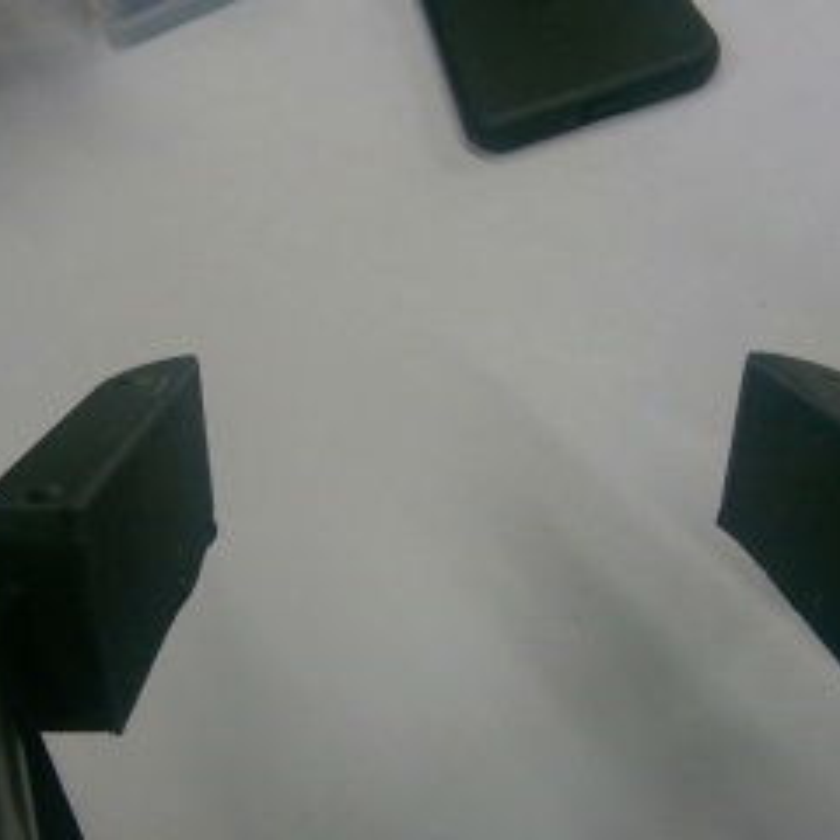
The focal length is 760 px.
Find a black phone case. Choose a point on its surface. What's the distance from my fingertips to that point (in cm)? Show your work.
Where the fingertips would meet: at (475, 464), depth ~ 11.2 cm
Black phone case: at (575, 61), depth ~ 22.9 cm
Forward = object depth - fingertip depth = 22.9 - 11.2 = 11.7 cm
Right of the fingertips ~ 4.0 cm
Down from the fingertips ~ -11.5 cm
Straight-line distance = sqrt(forward**2 + right**2 + down**2) = sqrt(11.7**2 + 4.0**2 + (-11.5)**2) = 16.9 cm
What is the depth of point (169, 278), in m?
0.241
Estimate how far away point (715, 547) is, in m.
0.151
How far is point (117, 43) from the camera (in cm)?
33.5
